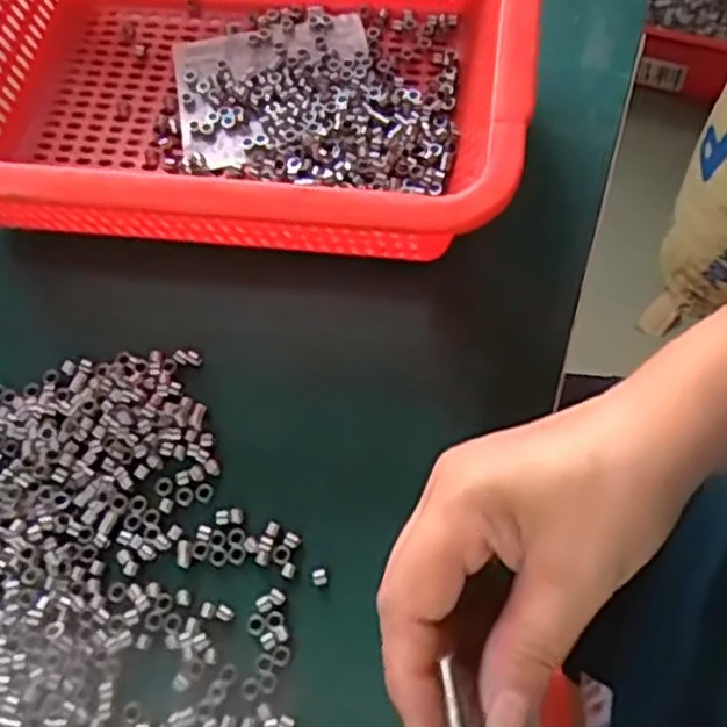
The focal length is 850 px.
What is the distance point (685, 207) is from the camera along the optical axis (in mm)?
1171

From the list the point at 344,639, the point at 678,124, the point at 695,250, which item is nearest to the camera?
the point at 344,639

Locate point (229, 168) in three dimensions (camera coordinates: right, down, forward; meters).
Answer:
(-0.071, -0.104, 0.447)

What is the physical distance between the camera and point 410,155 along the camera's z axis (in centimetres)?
42.8

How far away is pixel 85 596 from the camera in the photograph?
1.220 feet

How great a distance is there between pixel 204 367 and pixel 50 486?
3.25 inches

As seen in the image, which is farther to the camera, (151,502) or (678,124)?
(678,124)

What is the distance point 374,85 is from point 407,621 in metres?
0.293

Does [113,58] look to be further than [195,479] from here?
Yes

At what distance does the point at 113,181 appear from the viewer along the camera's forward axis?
335mm

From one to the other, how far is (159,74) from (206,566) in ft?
0.906

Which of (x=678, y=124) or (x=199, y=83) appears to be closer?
(x=199, y=83)

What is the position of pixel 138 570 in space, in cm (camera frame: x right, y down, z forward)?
(-9.4, 8.5, 37.5)

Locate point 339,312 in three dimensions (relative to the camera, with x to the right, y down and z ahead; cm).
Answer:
(-1.1, -2.5, 40.8)

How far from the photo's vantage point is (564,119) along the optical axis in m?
0.438

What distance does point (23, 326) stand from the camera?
1.394 ft

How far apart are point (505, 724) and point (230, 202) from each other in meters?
0.205

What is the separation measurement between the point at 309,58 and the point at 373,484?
0.243 m

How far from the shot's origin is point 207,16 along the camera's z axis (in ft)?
1.606

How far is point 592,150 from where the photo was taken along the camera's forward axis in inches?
17.05

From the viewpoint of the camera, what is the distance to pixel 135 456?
0.392 metres

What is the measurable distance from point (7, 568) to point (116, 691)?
7.0 centimetres

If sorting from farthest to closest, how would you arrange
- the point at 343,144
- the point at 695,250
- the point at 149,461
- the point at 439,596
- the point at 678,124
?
the point at 678,124, the point at 695,250, the point at 343,144, the point at 149,461, the point at 439,596
